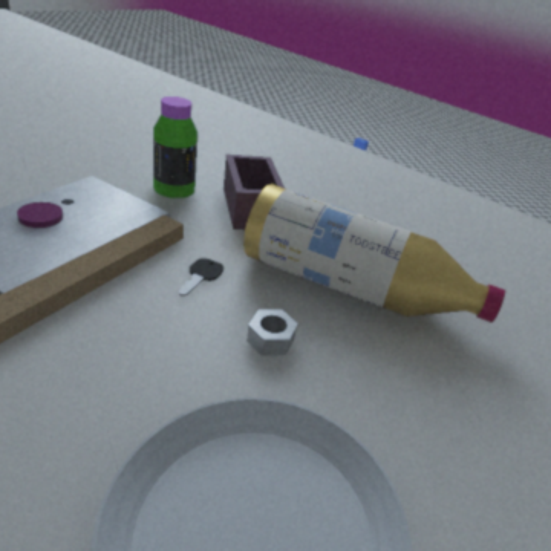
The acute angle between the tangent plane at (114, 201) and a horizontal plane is 0 deg.
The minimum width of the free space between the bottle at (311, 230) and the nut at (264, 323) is 2.0 inches.
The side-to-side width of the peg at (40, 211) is 1.4 inches.
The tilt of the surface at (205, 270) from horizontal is 1 deg.
